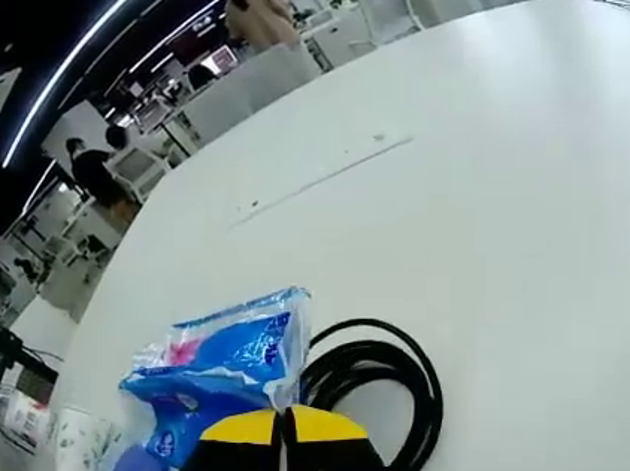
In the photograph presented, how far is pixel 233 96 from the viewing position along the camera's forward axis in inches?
39.36

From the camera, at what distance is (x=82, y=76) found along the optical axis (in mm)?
3679

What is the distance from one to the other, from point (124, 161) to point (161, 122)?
85.0cm

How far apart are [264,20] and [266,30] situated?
9.4cm

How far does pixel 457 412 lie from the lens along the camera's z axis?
0.144m

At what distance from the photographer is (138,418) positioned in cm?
23.4

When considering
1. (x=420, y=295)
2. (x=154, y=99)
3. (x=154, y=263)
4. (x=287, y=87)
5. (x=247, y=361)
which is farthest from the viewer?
(x=154, y=99)

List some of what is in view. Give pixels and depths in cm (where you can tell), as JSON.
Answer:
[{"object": "coiled cable", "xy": [397, 377]}, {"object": "blue bag", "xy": [223, 351], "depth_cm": 13.4}]

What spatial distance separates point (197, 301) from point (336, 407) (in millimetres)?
231

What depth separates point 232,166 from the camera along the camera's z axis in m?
0.652

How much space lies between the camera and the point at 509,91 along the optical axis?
0.337 m

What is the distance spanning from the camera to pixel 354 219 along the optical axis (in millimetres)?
312

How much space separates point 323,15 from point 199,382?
4.652 meters

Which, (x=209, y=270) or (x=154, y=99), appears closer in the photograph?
(x=209, y=270)

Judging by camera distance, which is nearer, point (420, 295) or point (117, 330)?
point (420, 295)

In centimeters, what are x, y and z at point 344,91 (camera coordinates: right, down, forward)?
(7.1, -31.4, 63.9)

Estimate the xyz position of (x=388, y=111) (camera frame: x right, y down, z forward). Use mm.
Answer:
(118, -194, 457)

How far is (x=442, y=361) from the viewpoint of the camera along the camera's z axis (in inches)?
6.73
